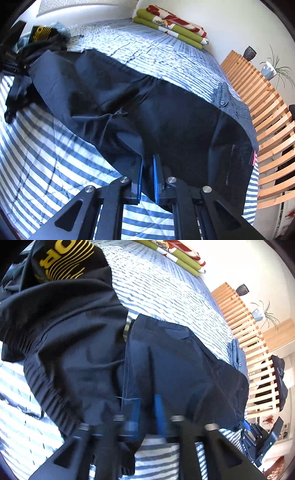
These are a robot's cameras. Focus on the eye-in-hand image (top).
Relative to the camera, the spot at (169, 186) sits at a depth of 7 centimetres.
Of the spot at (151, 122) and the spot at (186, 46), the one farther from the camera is the spot at (186, 46).
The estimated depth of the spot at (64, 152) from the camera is 15 centimetres.
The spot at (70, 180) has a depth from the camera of 13 centimetres.
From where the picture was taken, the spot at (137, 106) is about 19 centimetres away.
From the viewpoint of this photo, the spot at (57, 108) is 15 centimetres away.
